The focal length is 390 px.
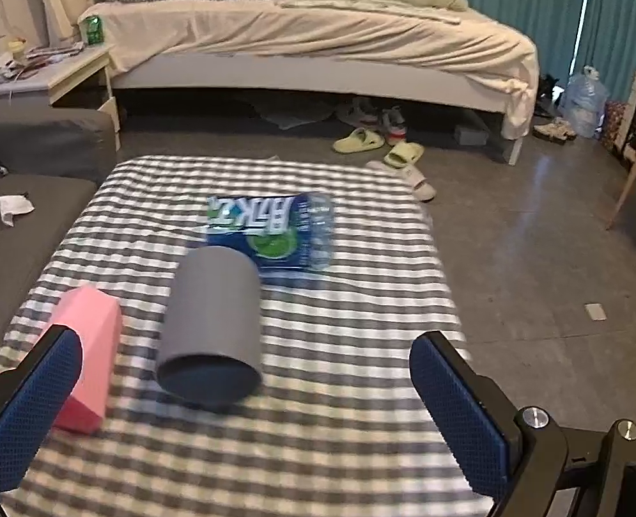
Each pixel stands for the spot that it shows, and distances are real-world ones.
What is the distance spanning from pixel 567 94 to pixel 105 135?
9.838ft

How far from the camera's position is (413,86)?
1.48 metres

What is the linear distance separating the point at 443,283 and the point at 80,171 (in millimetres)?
842

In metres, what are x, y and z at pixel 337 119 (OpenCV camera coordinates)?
(0.109, -0.682, 1.877)

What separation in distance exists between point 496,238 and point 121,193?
125.3 cm

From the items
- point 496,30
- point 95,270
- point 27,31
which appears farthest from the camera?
point 496,30

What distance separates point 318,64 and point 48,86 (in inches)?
39.30

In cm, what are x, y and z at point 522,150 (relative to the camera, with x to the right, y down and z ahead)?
(115.1, -54.7, 191.4)

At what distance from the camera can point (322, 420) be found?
10.58 inches

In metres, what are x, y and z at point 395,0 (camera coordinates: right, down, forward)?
(0.447, -1.257, 1.647)

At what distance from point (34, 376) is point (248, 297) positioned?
20.1 centimetres

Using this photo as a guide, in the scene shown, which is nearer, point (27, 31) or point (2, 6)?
point (2, 6)

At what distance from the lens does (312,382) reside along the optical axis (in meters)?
0.29

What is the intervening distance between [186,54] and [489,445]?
5.326 ft

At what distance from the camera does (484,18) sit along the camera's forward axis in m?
1.59

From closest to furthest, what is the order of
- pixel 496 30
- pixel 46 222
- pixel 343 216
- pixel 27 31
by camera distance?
pixel 343 216
pixel 46 222
pixel 27 31
pixel 496 30

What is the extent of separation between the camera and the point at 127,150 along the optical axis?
58.08 inches

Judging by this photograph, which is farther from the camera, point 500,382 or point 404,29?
point 404,29

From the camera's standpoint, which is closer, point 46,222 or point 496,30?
point 46,222

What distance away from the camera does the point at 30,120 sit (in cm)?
73.3

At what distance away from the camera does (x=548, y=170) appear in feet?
5.87

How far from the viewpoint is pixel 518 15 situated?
8.420ft

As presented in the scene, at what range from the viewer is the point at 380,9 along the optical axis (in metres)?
1.41
